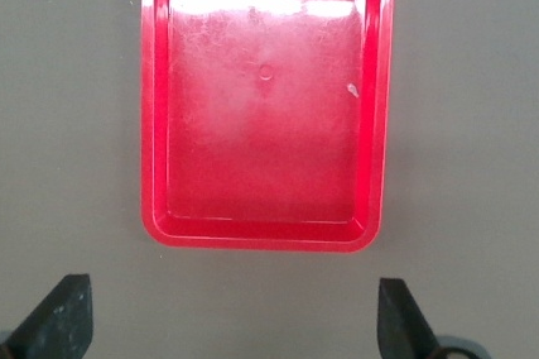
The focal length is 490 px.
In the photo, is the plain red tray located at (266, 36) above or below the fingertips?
above
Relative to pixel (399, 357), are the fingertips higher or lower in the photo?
higher
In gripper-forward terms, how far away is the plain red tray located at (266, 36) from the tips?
approx. 15.6 in
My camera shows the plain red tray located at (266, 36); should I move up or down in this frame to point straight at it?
up
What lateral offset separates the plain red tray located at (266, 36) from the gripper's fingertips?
right 0.3 in
